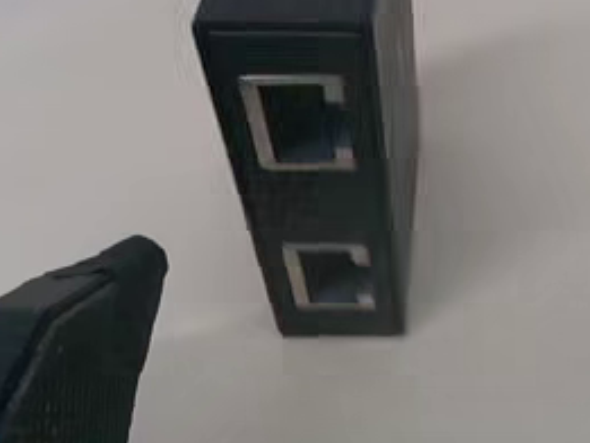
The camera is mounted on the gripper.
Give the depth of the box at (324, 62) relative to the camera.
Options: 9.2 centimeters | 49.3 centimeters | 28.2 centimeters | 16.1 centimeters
9.2 centimeters
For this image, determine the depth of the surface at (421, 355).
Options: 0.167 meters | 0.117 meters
0.117 meters
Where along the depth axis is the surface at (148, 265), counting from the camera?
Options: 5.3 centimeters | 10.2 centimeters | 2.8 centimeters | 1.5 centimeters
10.2 centimeters
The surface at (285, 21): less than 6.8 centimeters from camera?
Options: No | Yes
No
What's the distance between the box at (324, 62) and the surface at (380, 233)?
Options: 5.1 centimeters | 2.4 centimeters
2.4 centimeters
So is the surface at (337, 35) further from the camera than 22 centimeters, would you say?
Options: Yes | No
No
